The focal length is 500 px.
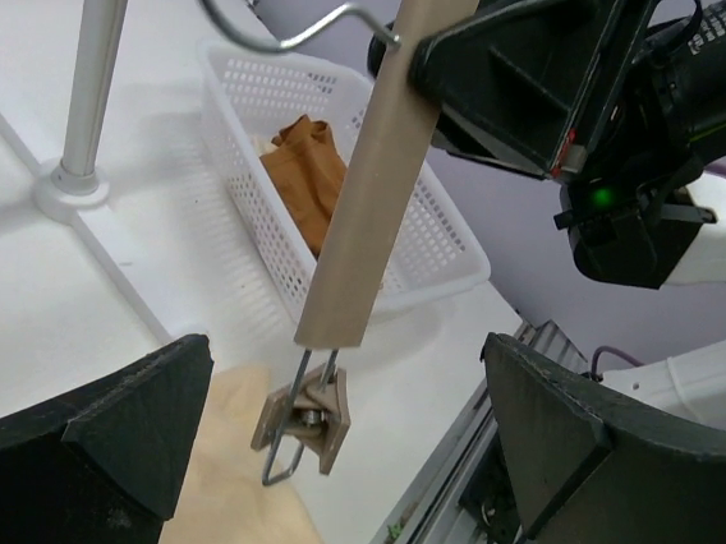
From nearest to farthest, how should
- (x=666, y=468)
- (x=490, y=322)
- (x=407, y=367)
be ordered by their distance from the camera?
(x=666, y=468) → (x=407, y=367) → (x=490, y=322)

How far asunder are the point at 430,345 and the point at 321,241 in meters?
0.190

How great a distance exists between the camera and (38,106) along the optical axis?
1.606 ft

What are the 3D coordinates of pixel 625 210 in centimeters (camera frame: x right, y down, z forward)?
(15.2, -3.6, 28.7)

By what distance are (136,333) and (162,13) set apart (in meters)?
0.498

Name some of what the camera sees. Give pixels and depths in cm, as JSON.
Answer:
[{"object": "rust-brown brief", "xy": [307, 169], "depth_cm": 58.0}, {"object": "metal-sprung clip", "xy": [303, 424], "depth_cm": 17.5}]

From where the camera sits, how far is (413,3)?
0.146 meters

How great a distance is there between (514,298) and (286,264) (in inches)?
18.77

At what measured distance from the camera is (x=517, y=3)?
166mm

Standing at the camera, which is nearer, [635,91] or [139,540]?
[139,540]

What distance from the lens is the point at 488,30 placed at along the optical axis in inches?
6.27

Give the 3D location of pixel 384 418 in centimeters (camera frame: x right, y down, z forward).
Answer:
(2.2, 15.2, 51.4)

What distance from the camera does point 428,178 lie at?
0.636 m

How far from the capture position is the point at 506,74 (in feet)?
0.565

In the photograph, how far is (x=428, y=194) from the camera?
2.082ft

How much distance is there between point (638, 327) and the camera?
2.433 feet

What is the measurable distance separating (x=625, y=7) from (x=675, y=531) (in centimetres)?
20.5

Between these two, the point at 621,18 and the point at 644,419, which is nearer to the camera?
the point at 644,419
